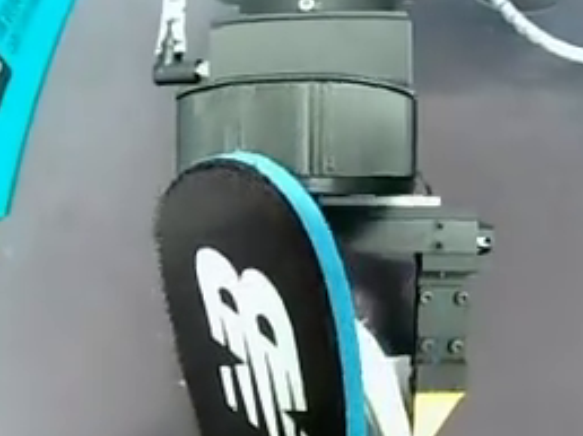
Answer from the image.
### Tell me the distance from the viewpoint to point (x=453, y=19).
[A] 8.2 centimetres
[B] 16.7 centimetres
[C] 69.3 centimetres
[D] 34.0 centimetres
[D] 34.0 centimetres

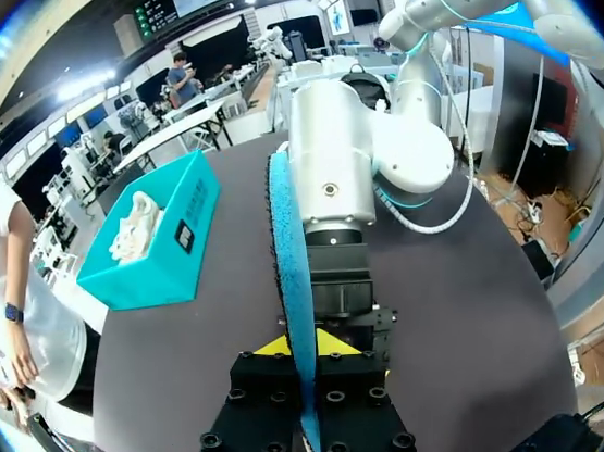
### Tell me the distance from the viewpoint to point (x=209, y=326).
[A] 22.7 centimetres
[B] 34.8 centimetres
[B] 34.8 centimetres

